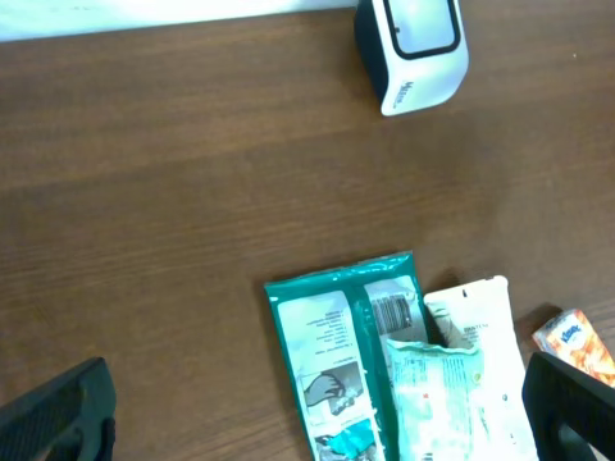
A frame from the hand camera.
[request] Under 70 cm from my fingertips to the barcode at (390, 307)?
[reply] yes
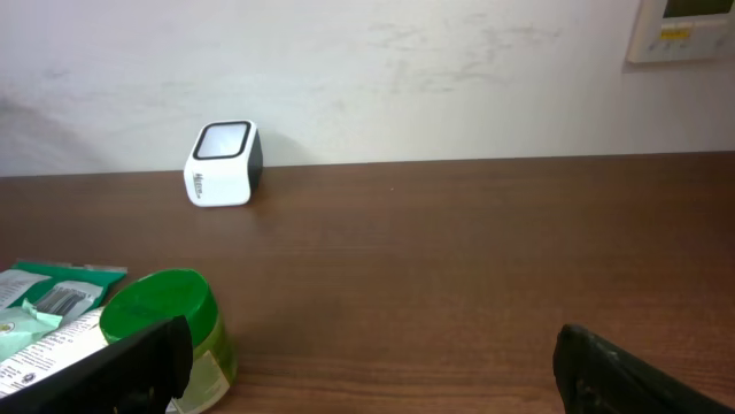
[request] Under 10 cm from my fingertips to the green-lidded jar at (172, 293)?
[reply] no
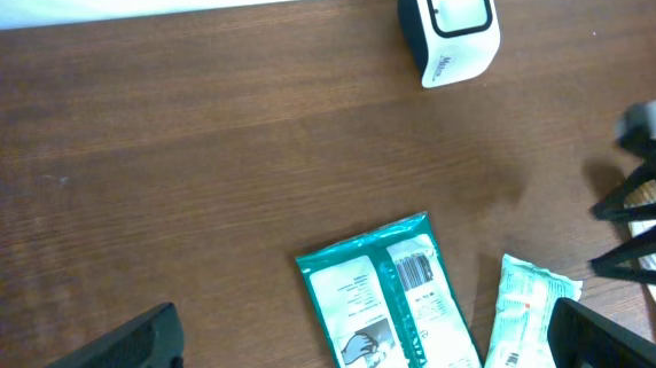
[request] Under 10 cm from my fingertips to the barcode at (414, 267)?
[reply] no
